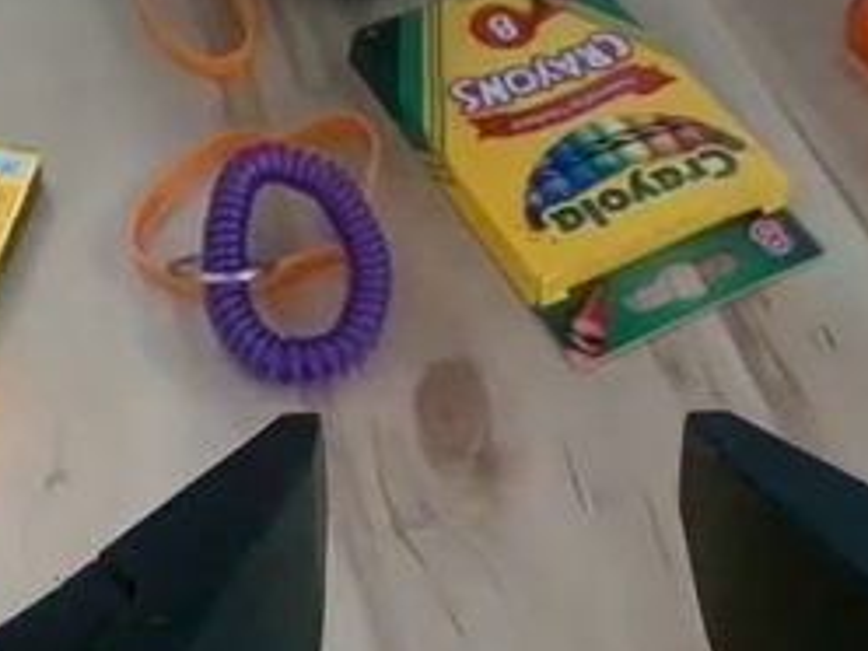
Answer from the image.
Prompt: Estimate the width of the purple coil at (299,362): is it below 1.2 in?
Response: no

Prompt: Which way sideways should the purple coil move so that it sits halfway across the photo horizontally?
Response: right

